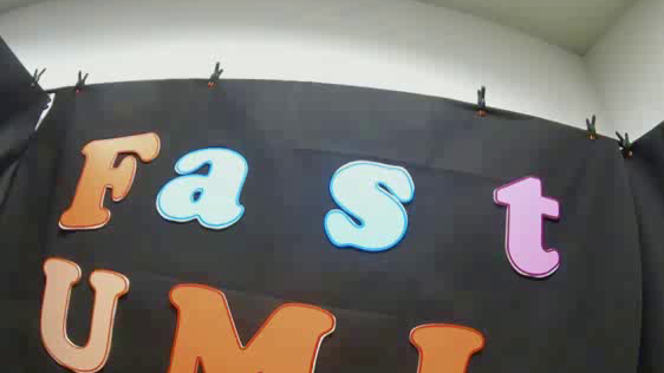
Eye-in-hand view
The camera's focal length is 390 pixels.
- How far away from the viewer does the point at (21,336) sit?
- 29.5 inches
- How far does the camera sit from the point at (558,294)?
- 30.1 inches
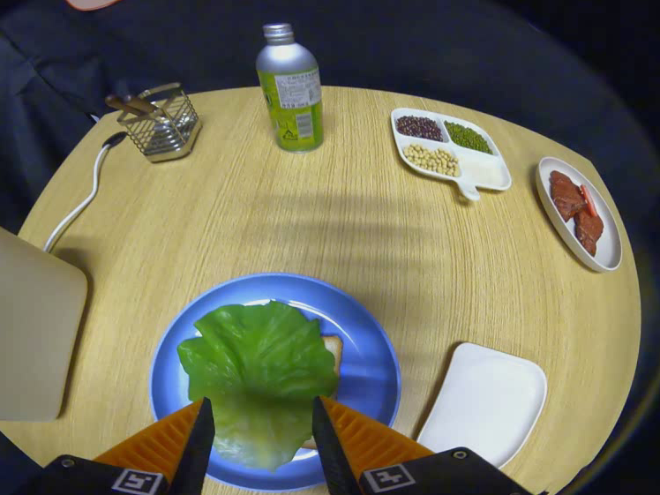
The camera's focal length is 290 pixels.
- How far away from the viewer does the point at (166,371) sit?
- 7.7 inches
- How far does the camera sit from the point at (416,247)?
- 11.4 inches
